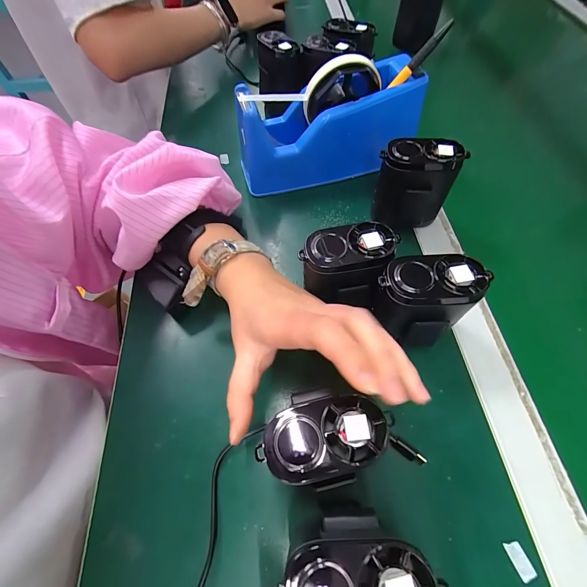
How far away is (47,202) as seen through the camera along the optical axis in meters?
0.220

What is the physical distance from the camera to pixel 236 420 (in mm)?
180

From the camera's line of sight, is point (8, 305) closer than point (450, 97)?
Yes

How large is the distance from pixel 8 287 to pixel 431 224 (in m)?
0.371

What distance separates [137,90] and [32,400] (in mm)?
580

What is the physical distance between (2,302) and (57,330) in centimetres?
4.3

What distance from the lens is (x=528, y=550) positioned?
0.199 metres

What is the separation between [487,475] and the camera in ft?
0.726

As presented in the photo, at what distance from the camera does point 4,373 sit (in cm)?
20.1

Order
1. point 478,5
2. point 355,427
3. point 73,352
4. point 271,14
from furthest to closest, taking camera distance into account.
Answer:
point 478,5 > point 271,14 > point 73,352 > point 355,427

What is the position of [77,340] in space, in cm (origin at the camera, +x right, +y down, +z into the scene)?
(-18.7, 4.1, 26.4)

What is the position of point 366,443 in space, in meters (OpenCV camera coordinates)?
(0.038, 0.078, 0.158)

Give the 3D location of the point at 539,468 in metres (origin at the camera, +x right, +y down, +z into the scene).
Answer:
(0.179, 0.127, 0.222)

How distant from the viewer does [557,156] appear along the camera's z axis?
2.368 feet

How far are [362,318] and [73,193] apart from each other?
0.243 meters

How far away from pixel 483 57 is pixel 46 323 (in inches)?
54.11

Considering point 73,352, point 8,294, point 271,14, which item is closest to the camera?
point 8,294

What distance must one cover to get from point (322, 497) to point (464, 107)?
1.315m

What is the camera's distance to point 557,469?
0.718 feet

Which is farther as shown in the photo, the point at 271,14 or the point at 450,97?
the point at 450,97

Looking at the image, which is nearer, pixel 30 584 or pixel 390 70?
pixel 30 584

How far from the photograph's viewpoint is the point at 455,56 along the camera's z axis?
107.6cm

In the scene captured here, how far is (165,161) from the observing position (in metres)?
0.241
